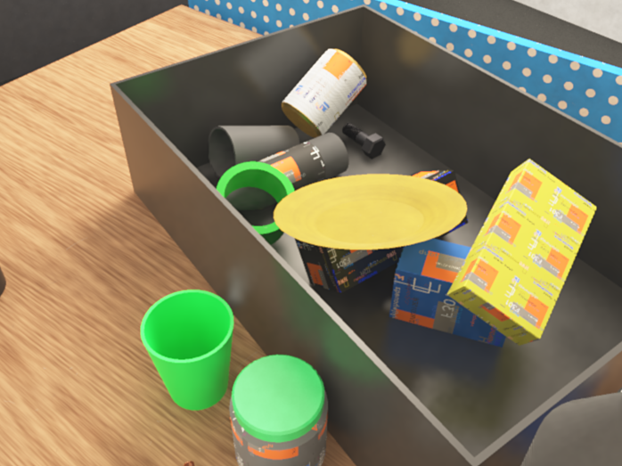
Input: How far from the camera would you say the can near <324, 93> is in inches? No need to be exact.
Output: Approximately 35 inches.
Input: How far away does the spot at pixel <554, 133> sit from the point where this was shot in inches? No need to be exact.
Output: The depth is 30 inches.
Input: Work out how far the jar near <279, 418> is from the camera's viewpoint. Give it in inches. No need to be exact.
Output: About 21 inches.
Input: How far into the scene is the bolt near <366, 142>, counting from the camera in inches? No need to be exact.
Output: The depth is 37 inches.
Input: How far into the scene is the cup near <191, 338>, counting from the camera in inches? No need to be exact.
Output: 26 inches from the camera.
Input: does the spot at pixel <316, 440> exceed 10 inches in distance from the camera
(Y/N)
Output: Y
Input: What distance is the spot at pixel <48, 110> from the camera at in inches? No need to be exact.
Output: Its depth is about 41 inches.
